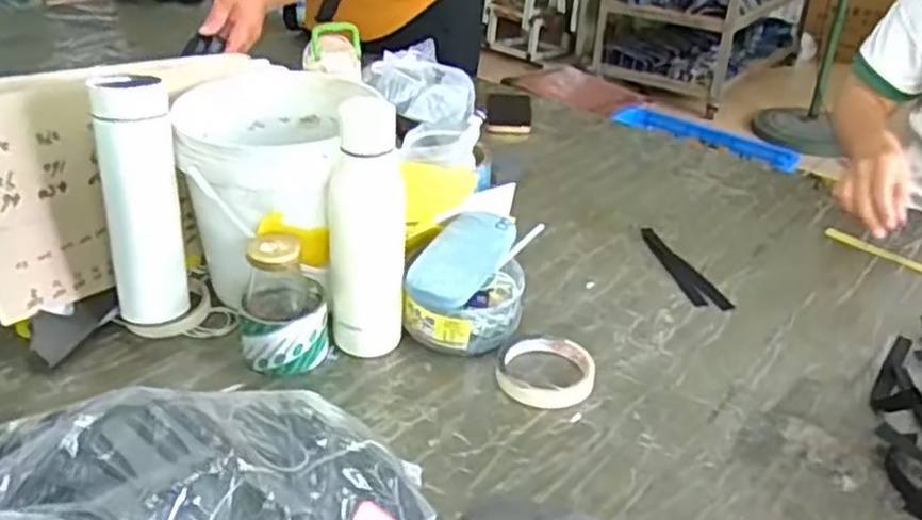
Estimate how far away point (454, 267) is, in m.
0.762
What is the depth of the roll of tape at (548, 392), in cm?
74.2
